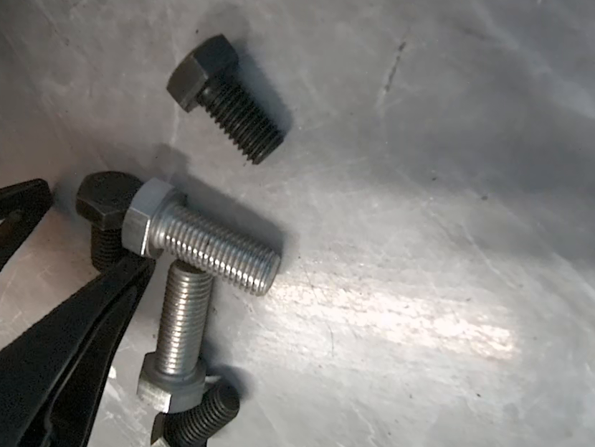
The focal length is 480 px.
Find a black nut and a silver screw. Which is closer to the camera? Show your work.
Black nut: pixel (211, 61), depth ~ 13.3 cm
Silver screw: pixel (164, 225), depth ~ 15.6 cm
Compare the depths: 13.3 < 15.6
Closer to the camera: black nut
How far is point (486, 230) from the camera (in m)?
0.133
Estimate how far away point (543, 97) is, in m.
0.119
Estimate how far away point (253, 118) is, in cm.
14.0
